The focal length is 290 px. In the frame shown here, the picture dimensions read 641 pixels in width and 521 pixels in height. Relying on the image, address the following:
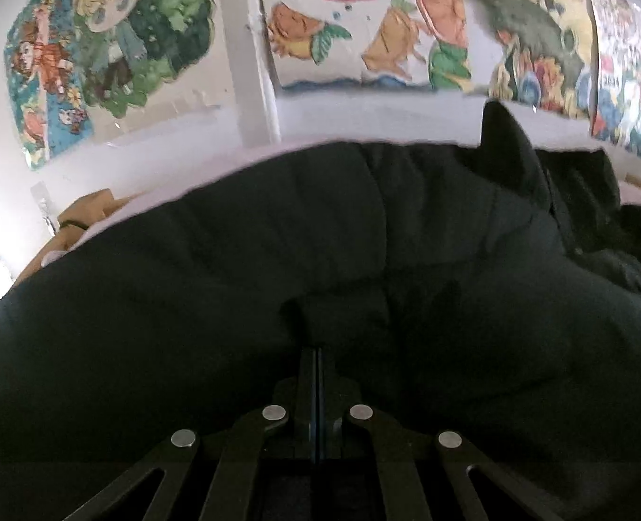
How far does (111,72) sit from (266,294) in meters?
0.422

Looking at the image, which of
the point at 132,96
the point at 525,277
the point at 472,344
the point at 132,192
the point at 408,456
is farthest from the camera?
the point at 132,192

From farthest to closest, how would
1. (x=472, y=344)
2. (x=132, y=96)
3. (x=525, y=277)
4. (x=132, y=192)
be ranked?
(x=132, y=192) > (x=132, y=96) > (x=525, y=277) > (x=472, y=344)

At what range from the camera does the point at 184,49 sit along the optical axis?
268mm

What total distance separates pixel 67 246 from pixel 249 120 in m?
0.324

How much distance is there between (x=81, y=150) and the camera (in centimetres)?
33.5

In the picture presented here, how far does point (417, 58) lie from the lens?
28.6cm

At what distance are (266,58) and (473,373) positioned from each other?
0.373 meters

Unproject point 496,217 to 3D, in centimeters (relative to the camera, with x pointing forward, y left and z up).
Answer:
(16.9, -12.0, 3.1)

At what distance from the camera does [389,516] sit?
0.126ft

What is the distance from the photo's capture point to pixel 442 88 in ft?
1.022

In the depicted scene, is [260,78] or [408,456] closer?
[408,456]

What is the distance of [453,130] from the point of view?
0.348m

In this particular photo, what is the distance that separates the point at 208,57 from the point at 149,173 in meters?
0.199

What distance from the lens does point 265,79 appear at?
0.306m

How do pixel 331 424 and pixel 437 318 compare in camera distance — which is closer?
pixel 331 424

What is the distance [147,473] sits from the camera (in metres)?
0.045

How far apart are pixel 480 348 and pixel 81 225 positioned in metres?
0.496

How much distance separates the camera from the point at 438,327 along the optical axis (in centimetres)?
12.4

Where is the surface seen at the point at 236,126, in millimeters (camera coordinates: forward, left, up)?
(345, 110, 181)

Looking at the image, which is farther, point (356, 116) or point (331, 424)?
point (356, 116)

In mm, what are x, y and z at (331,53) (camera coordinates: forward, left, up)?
(285, -15, 252)

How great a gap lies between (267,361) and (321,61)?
0.338 m
